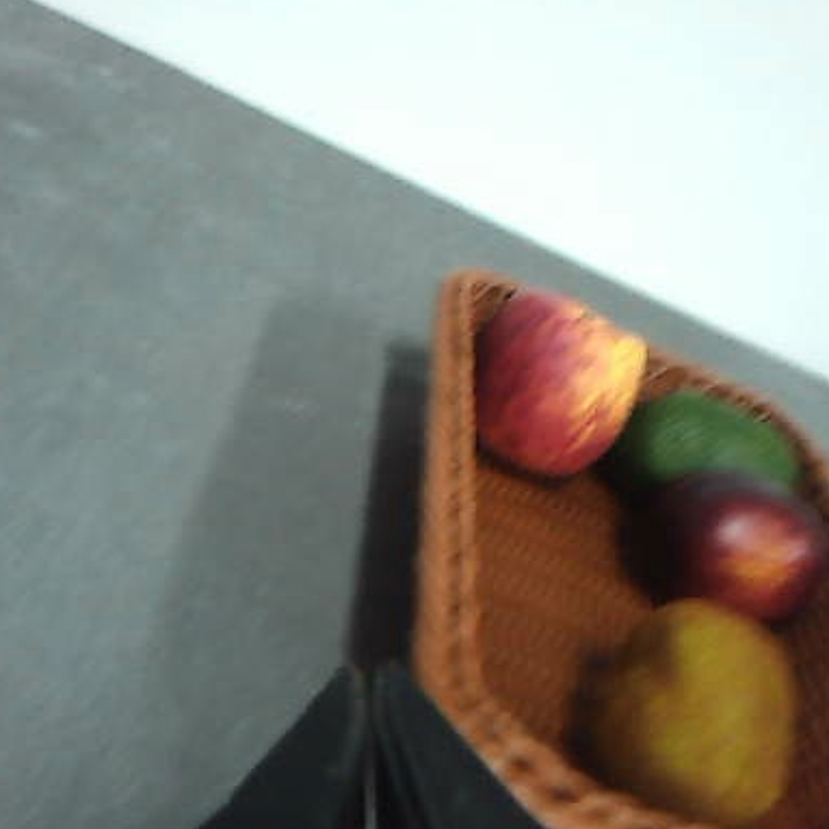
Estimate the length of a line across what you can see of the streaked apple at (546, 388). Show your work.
True span ≈ 6.9 cm
Edges: (507, 461), (589, 311)
Apparent span = √((589 − 507)² + (461 − 311)²) = 171 px
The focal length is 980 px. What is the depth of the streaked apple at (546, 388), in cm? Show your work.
Distance from the camera = focal length × true span / apparent span = 980 × 6.9 / 171 = 39.5 cm
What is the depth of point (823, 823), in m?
0.321
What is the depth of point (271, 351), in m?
0.435
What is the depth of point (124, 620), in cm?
27.8
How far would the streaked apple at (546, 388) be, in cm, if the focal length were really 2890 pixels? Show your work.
Distance from the camera = focal length × true span / apparent span = 2890 × 6.9 / 171 = 116.6 cm
